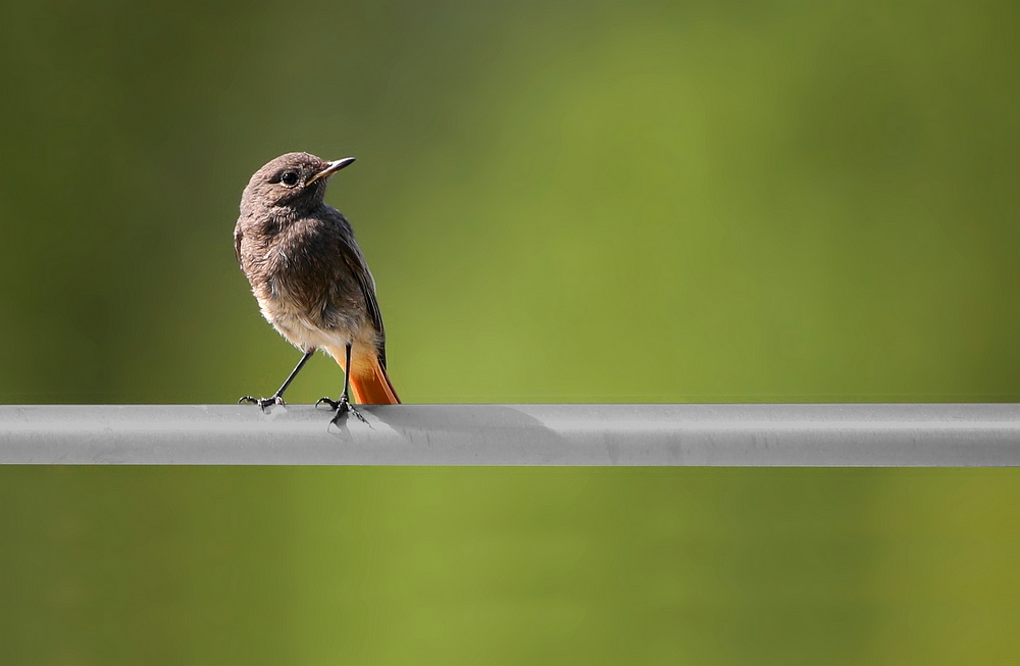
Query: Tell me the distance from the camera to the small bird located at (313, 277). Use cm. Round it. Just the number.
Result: 64
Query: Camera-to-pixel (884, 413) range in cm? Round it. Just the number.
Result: 50
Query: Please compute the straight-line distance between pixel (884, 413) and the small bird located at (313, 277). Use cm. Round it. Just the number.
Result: 24
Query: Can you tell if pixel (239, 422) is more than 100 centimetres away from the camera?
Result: No.
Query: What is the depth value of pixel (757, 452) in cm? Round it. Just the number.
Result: 49
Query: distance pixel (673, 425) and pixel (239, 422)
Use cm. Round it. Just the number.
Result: 13
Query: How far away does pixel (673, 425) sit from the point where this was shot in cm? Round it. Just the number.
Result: 49
